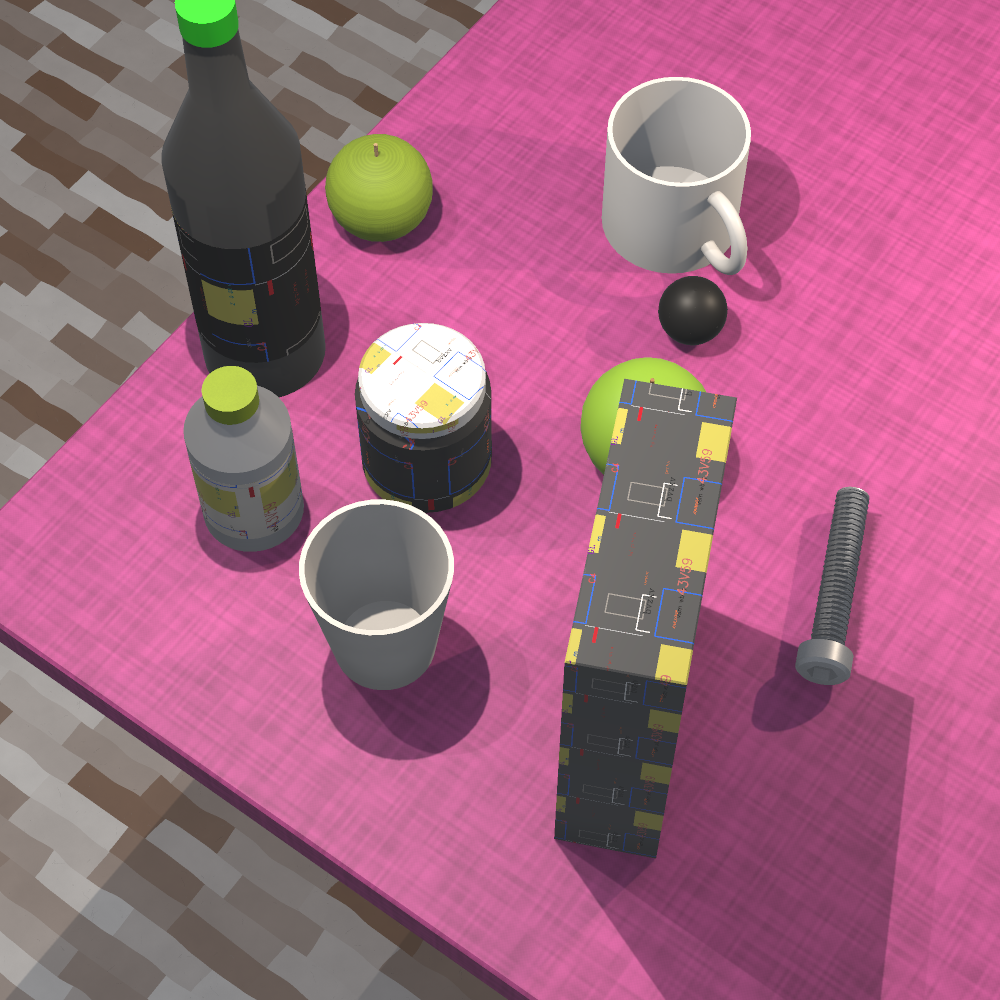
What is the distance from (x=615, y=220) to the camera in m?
1.30

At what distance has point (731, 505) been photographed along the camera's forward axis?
4.012 feet

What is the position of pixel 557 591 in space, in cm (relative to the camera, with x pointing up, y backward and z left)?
(-5.3, -119.3, -3.3)

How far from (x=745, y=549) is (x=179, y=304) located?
1194 mm

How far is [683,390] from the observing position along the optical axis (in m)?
1.00

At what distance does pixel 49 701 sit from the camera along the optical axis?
2017 millimetres

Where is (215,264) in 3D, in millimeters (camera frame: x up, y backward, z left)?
(132, -1148, 159)

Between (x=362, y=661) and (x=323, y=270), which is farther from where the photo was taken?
(x=323, y=270)

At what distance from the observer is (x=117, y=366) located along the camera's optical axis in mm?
2222

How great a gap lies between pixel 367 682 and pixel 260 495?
12.1cm

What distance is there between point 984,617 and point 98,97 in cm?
154.5

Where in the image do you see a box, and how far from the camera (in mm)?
(639, 615), 941 mm

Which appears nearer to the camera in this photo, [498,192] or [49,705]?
[498,192]

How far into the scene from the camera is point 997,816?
1121mm

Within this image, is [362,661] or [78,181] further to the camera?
[78,181]

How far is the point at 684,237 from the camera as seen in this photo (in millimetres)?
1280

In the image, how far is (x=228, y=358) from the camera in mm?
1230

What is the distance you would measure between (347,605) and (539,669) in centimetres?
11.5

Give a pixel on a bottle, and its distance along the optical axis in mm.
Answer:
(241, 211), 1106 mm
